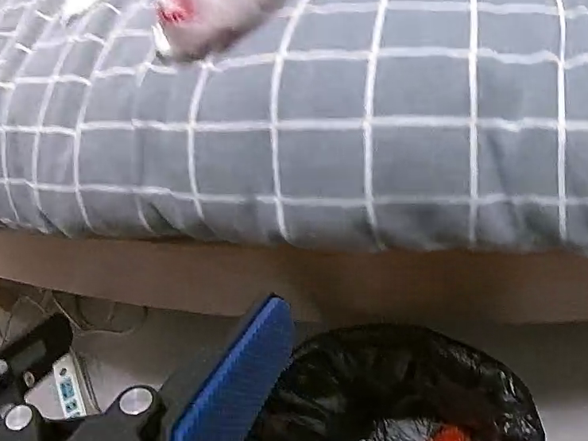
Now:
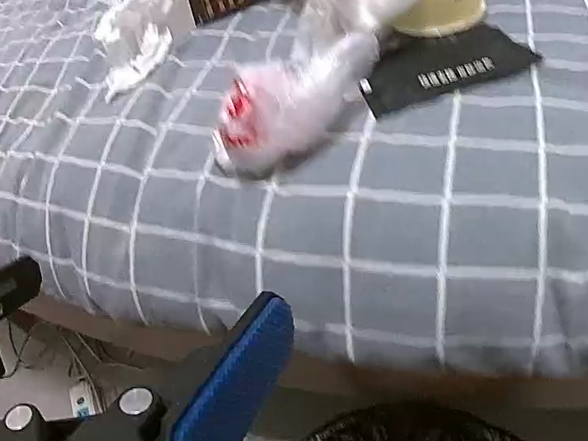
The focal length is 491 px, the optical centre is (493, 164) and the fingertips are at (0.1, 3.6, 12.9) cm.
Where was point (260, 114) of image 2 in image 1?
out of view
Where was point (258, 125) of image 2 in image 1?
[193, 3]
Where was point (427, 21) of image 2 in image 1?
out of view
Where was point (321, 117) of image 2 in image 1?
out of view
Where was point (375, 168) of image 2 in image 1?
[305, 34]
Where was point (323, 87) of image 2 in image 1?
out of view
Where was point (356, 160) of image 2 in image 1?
[287, 30]
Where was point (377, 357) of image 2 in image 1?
[307, 228]
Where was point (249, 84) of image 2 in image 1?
out of view
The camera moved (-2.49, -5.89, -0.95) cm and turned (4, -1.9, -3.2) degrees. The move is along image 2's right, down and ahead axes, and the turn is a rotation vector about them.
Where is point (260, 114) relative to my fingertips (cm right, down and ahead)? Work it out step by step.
Same point in image 1: out of view, so can't triangulate
Depth: about 23.3 cm
Right of the camera: about -12.1 cm
Down from the camera: about -2.6 cm
Offset = (right, down, depth) - fingertips = (-12.1, -2.6, 23.3) - (0.1, 3.6, 12.9) = (-12.2, -6.2, 10.4) cm
Between the fingers? no
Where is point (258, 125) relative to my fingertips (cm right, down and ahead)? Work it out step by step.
Same point in image 1: (193, 3)
Lens distortion: too large to triangulate
Depth: about 23.3 cm
Right of the camera: about -12.2 cm
Down from the camera: about -2.0 cm
Offset = (right, down, depth) - fingertips = (-12.2, -2.0, 23.3) - (0.1, 3.6, 12.9) = (-12.3, -5.6, 10.4) cm
Between the fingers? no
